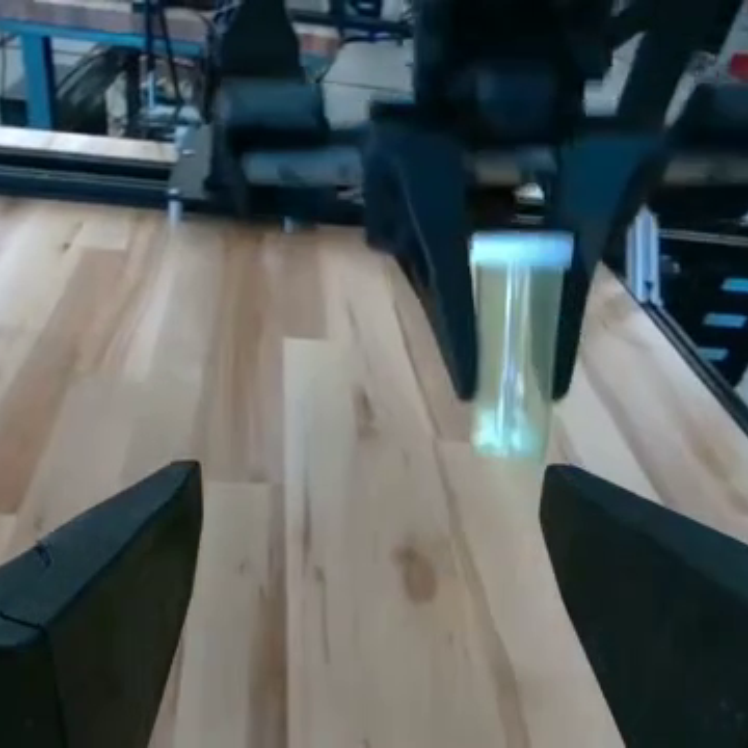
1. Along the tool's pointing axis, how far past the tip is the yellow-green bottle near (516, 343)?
3.2 inches.
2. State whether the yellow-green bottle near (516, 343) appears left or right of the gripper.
Right.
